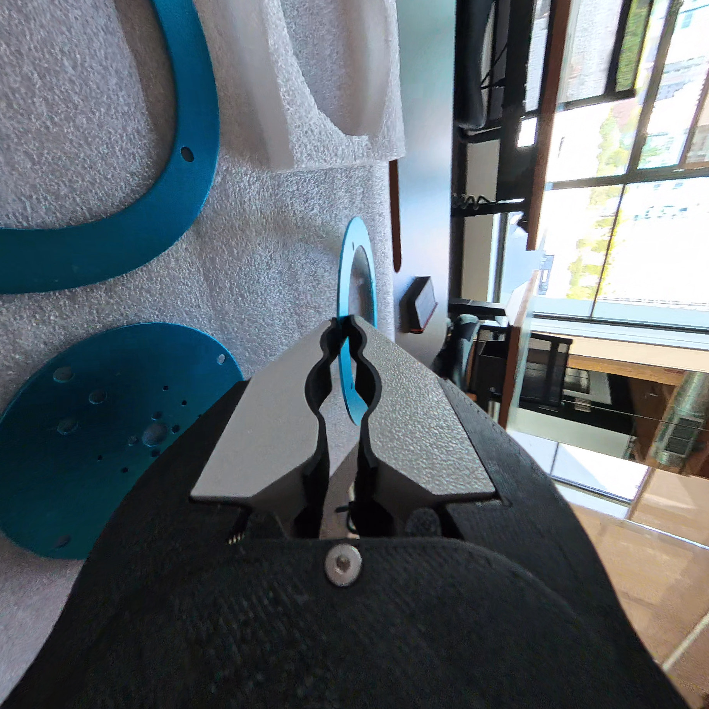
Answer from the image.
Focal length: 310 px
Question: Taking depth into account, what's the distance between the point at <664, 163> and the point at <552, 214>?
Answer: The 3D distance between the point at <664, 163> and the point at <552, 214> comes to 707 millimeters.

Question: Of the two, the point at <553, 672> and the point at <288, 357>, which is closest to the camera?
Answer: In the depth comparison of the point at <553, 672> and the point at <288, 357>, the closer one is the point at <553, 672>.

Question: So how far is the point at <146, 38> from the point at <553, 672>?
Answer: The point at <146, 38> and the point at <553, 672> sit about 166 millimeters from each other.

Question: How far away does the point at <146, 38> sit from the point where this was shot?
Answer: The point at <146, 38> appears at a camera distance of 88 millimeters.

